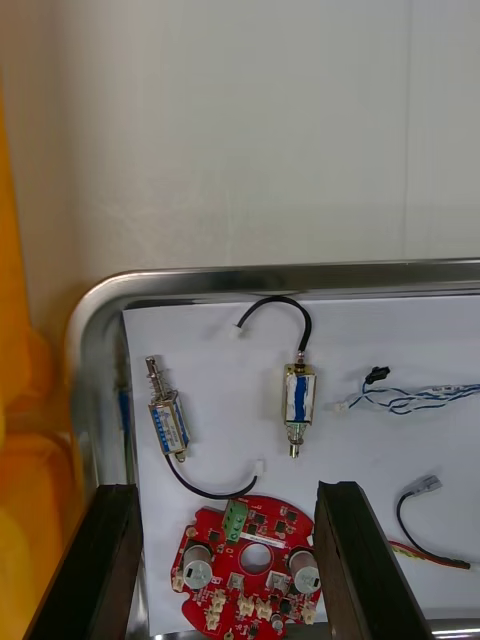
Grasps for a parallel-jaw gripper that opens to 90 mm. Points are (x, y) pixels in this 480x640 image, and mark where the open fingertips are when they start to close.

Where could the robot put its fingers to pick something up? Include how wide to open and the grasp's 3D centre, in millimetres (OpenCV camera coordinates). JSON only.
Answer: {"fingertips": [[262, 408], [328, 409]], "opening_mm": 38, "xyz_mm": [37, 55, 221]}

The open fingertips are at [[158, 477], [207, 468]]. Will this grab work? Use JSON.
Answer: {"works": false, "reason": "misses"}

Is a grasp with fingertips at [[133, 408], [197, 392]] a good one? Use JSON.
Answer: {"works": true}

